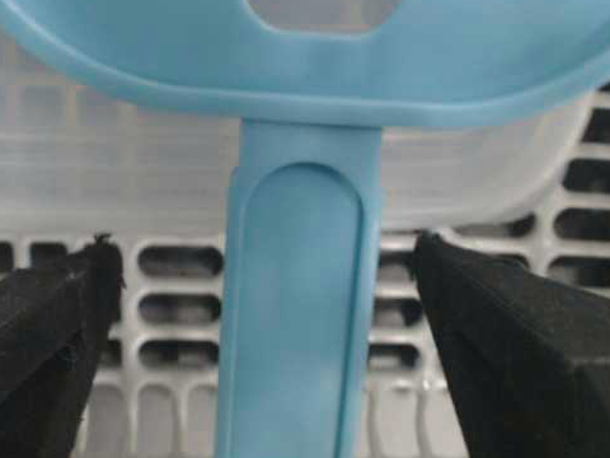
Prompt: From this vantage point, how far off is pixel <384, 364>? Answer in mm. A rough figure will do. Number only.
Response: 236

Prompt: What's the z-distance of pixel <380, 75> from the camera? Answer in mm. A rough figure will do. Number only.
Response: 123

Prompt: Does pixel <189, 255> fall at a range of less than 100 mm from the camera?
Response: No

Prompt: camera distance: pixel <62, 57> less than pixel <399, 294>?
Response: Yes

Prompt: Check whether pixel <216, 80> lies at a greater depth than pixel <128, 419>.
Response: No

